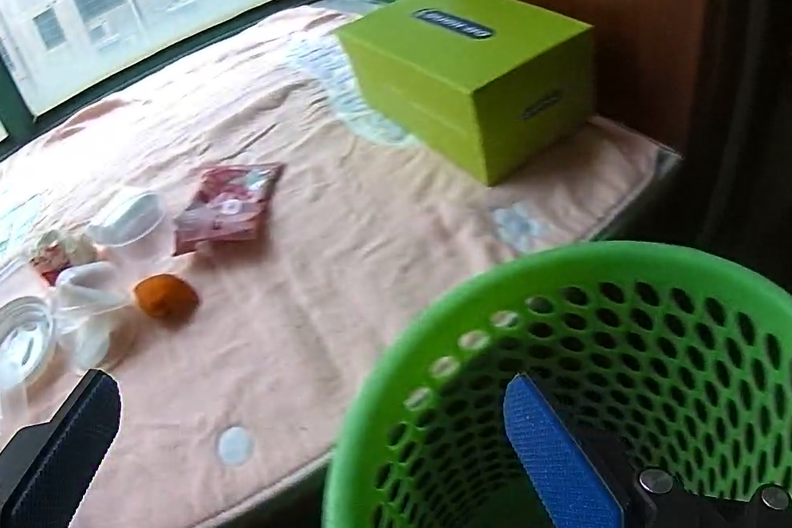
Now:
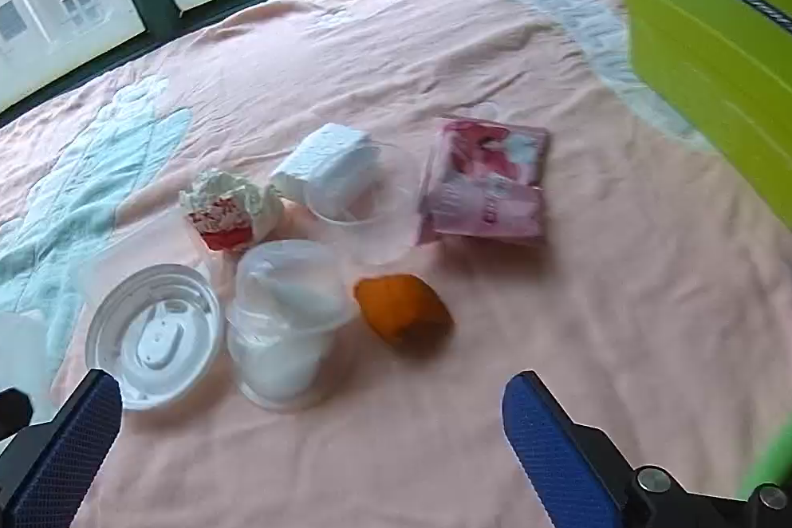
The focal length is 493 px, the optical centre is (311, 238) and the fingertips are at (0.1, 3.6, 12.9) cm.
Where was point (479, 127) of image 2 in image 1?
[229, 170]
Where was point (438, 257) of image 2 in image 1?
[193, 261]
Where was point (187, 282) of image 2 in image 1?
[35, 308]
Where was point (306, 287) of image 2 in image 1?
[96, 287]
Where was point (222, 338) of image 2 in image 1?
[56, 336]
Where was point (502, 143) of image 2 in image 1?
[243, 178]
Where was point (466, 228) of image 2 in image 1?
[199, 236]
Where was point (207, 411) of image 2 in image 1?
[51, 385]
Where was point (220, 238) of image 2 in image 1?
[53, 275]
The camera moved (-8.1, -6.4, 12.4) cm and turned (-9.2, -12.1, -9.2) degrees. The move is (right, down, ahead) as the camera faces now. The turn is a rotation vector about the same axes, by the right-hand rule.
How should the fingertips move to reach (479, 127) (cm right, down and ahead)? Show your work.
Match in image 1: (229, 170)
Lens distortion: too large to triangulate
Depth ≈ 31.7 cm
Right of the camera ≈ 11.5 cm
Down from the camera ≈ -7.6 cm
From the fingertips = (right, down, depth) - fingertips = (11.5, -7.6, 31.7) - (0.1, 3.6, 12.9) = (11.4, -11.2, 18.8) cm
If I closed now, would that point be between the fingertips? no
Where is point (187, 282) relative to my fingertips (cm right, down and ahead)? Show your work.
Match in image 1: (35, 308)
Lens distortion: significant, but it mostly cancels in the depth
With the camera's turn undone = (35, 308) rotated by (9.2, 12.1, 9.2) degrees = (159, 193)
Disparity in y = 193 - 282 = -89 px
Pixels from centre = 193 - 238 = -45 px
Depth = (focal length × move down - pixels from centre × move ahead) / disparity = (493 × (-6.4) - (-45) × 12.4) / (-89) = (-3155.2 - (-558)) / (-89) = -2597.2 / (-89) = 29.2 cm
Right of the camera ≈ -7.5 cm
Down from the camera ≈ 2.7 cm
From the fingertips = (right, down, depth) - fingertips = (-7.5, 2.7, 29.2) - (0.1, 3.6, 12.9) = (-7.6, -0.9, 16.3) cm
If I closed now, would that point be between the fingertips? no
